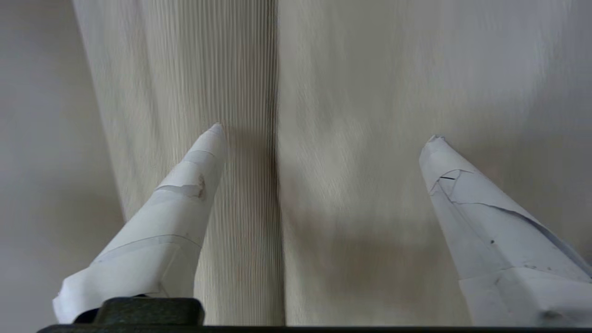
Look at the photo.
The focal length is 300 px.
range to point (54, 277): 52.4 cm
